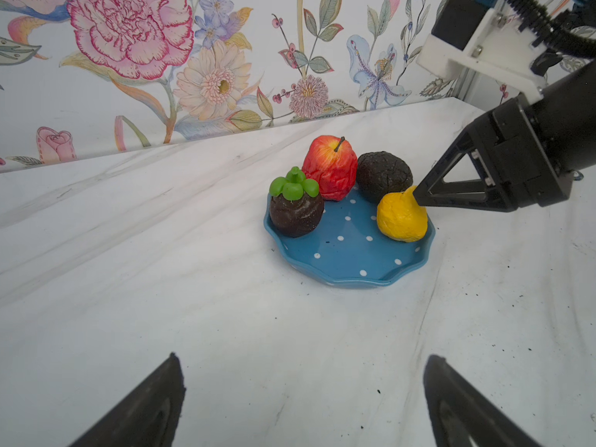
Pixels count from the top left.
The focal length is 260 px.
(1) Suppose someone pokes the yellow lemon so it slides right in the picture; does it go away from the centre or toward the centre of the frame?
Solution: Away from the centre.
(2) Of two statements, 'the yellow lemon is left of the centre' and 'the yellow lemon is right of the centre', which is false, the second or the first?
Solution: The first.
